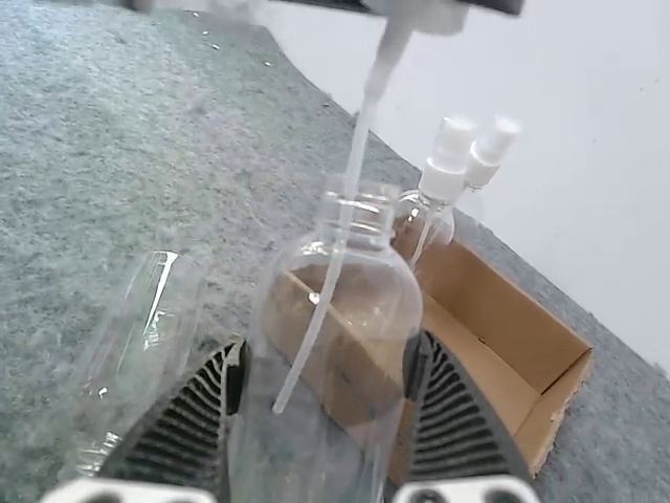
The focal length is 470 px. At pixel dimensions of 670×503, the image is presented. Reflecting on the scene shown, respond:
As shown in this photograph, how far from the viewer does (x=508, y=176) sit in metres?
0.487

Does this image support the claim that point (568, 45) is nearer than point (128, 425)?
No

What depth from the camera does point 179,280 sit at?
286 mm

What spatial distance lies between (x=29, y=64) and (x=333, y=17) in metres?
0.350

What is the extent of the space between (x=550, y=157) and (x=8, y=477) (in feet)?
1.518

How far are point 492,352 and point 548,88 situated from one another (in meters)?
0.259

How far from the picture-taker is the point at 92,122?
37.3 cm

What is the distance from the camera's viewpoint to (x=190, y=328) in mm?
263

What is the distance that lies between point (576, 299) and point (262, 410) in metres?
0.417

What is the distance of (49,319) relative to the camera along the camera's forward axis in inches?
9.16

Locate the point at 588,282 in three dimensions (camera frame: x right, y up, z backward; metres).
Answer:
(0.234, -0.029, -0.454)

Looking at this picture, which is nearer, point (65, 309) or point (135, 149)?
point (65, 309)

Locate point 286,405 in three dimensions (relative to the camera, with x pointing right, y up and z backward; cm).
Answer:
(-1.6, -4.2, -12.9)

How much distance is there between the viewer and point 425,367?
0.394ft

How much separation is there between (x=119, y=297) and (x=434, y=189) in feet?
0.598

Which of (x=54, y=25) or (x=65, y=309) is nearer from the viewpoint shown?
(x=65, y=309)

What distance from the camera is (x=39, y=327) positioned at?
0.227 meters

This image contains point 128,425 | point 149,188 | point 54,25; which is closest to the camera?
point 128,425

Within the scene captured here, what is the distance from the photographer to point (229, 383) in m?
0.119

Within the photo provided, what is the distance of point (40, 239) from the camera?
0.875 feet

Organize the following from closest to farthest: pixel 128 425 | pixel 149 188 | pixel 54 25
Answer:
pixel 128 425 < pixel 149 188 < pixel 54 25

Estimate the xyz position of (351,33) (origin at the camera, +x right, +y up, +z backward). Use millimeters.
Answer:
(7, 271, -585)

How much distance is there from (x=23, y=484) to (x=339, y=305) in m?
0.152
